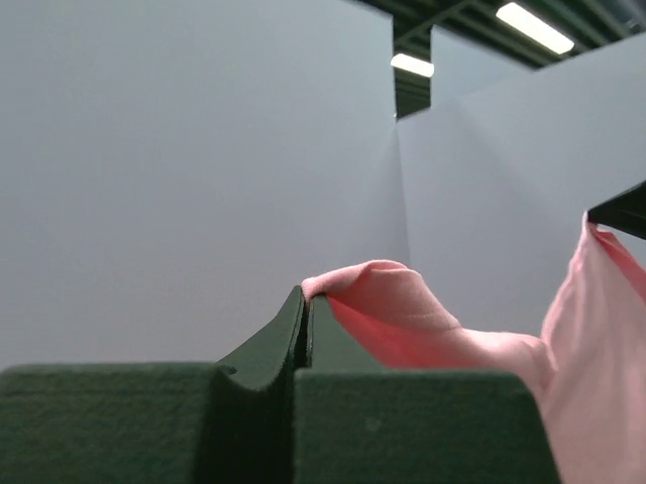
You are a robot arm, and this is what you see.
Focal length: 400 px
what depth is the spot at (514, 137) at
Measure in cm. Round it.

In this image, the depth of the spot at (514, 137) is roughly 86 centimeters.

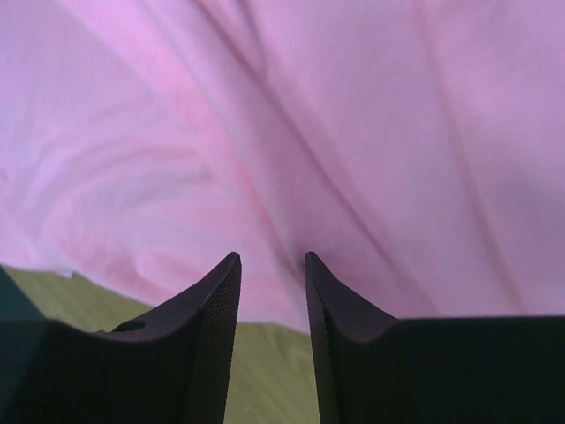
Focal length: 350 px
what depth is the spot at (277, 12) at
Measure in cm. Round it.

In this image, the depth of the spot at (277, 12) is roughly 15 centimeters.

